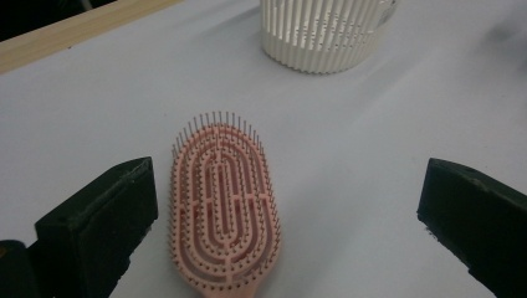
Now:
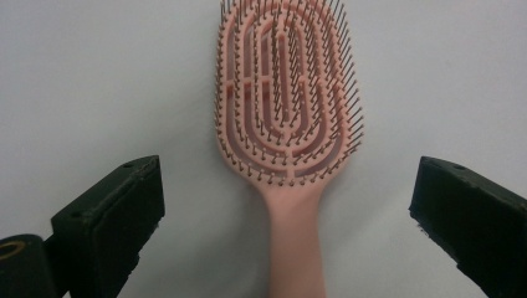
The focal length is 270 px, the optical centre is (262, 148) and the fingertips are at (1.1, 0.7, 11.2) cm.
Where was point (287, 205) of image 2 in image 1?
out of view
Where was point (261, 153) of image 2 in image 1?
[206, 264]
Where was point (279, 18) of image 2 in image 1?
[217, 153]
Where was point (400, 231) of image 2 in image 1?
out of view
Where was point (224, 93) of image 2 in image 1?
[177, 215]
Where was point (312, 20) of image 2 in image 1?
[242, 152]
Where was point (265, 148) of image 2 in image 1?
[209, 259]
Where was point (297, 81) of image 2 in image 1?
[233, 200]
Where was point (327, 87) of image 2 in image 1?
[257, 201]
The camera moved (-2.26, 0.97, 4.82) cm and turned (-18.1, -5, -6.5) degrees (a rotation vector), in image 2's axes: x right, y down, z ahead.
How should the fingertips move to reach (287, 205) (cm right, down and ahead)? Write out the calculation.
Match in image 1: out of view, so can't triangulate
Depth ≈ 11.6 cm
Right of the camera = (x - centre x) · depth / focal length = (287 - 262) · 11.6 / 270 = 1.1 cm
Down from the camera = (y - centre y) · depth / focal length = (205 - 148) · 11.6 / 270 = 2.4 cm
From the fingertips = (right, down, depth) - fingertips = (1.1, 2.4, 11.6) - (1.1, 0.7, 11.2) = (0.0, 1.7, 0.4) cm
Would the fingertips close on that exact spot? no
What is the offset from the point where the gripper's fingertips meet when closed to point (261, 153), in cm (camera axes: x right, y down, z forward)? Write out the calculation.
Match in image 1: (206, 264)
Lens distortion: small
With the camera's turn undone = (206, 264) rotated by (18.1, 5, 6.5) degrees = (227, 166)
Disparity in x = 227 - 261 = -34 px
Pixels from centre = 227 - 262 = -35 px
Depth = (focal length · move right - pixels from centre · move ahead) / disparity = (270 · (-2.26) - (-35) · 4.82) / (-34) = (-610.2 - (-168.7)) / (-34) = -441.5 / (-34) = 13.0 cm
Right of the camera = (x - centre x) · depth / focal length = (261 - 262) · 13.0 / 270 = 0.0 cm
Down from the camera = (y - centre y) · depth / focal length = (153 - 148) · 13.0 / 270 = 0.2 cm
From the fingertips = (right, down, depth) - fingertips = (0.0, 0.2, 13.0) - (1.1, 0.7, 11.2) = (-1.1, -0.5, 1.8) cm
Would the fingertips close on that exact spot? no
